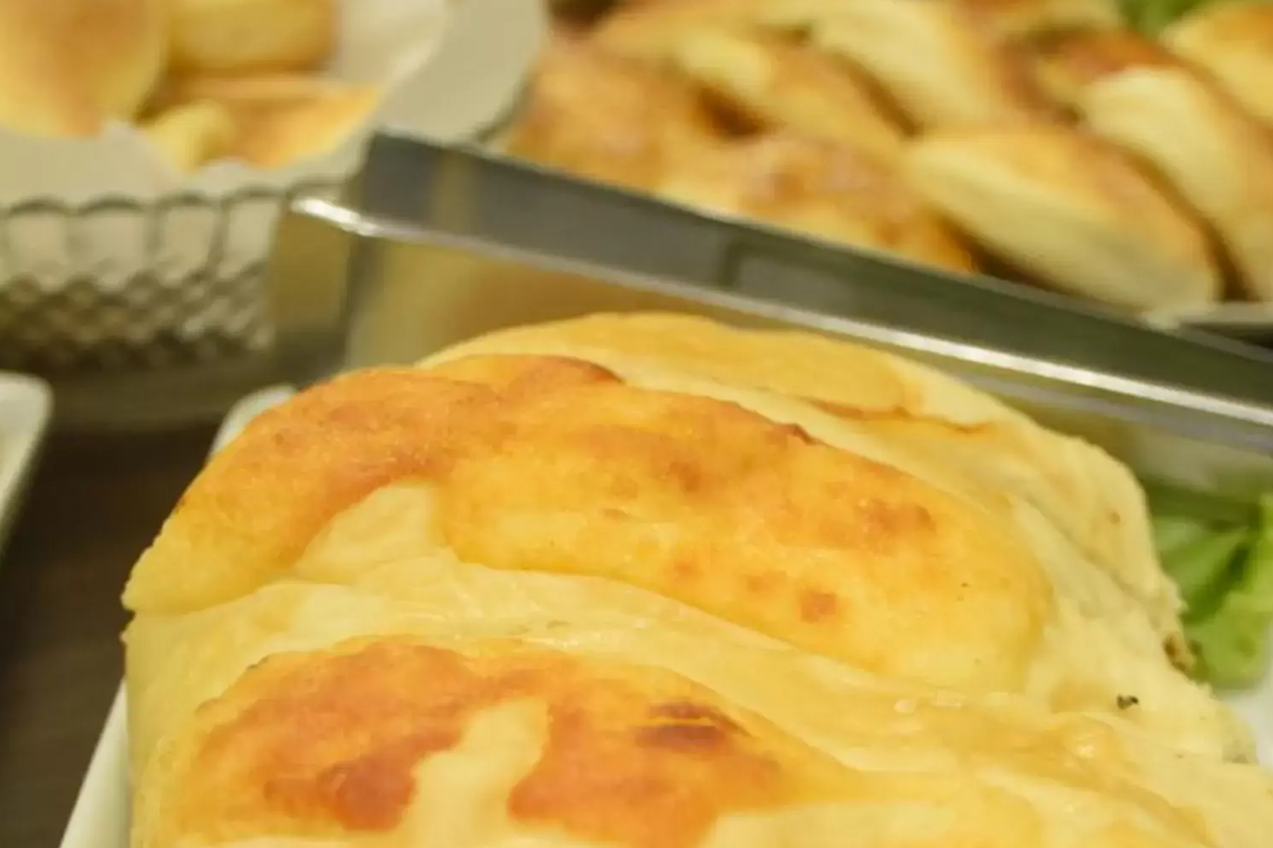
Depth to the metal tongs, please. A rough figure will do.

50 cm, roughly.

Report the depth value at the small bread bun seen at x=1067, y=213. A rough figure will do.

Approximately 57 cm.

